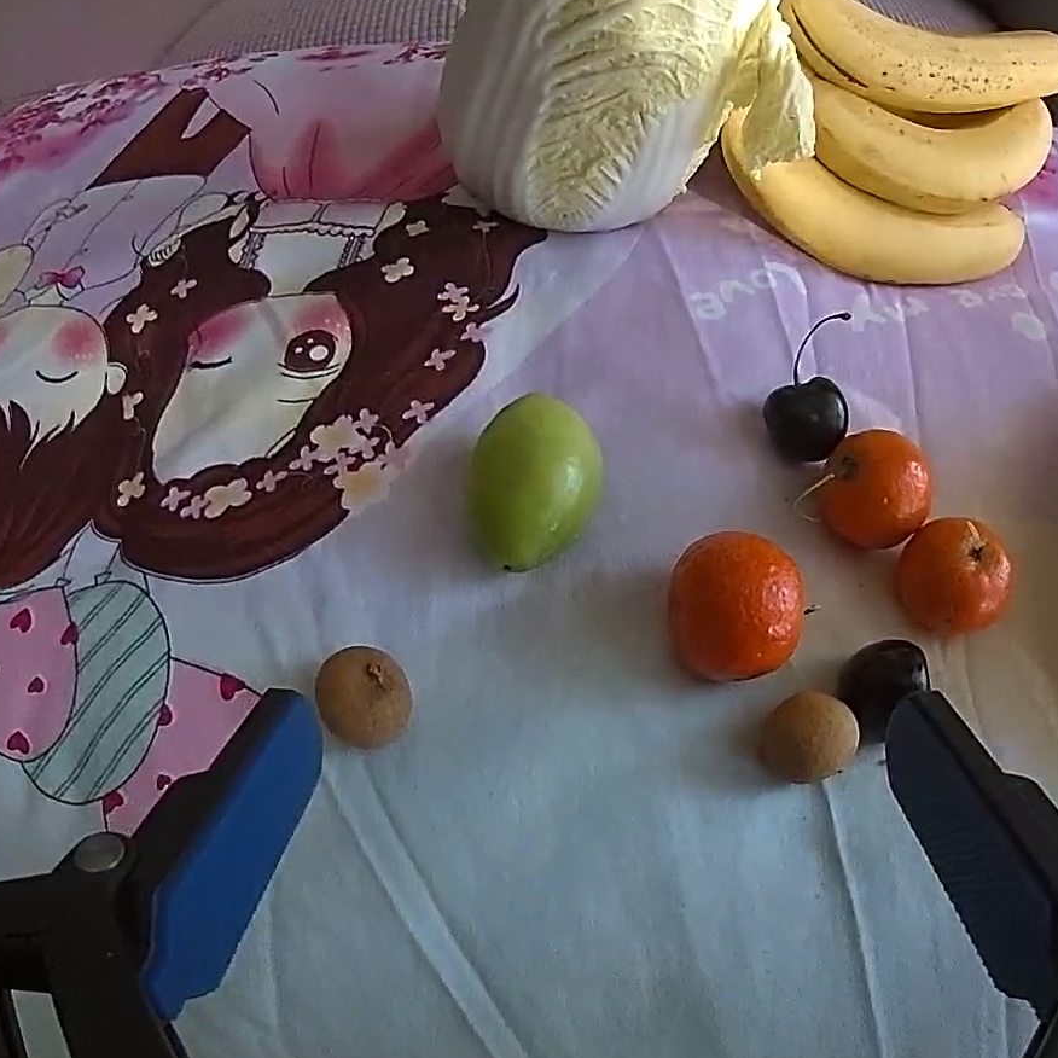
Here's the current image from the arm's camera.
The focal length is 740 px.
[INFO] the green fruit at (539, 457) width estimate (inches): 1.5
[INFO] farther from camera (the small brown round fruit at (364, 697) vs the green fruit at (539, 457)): green fruit
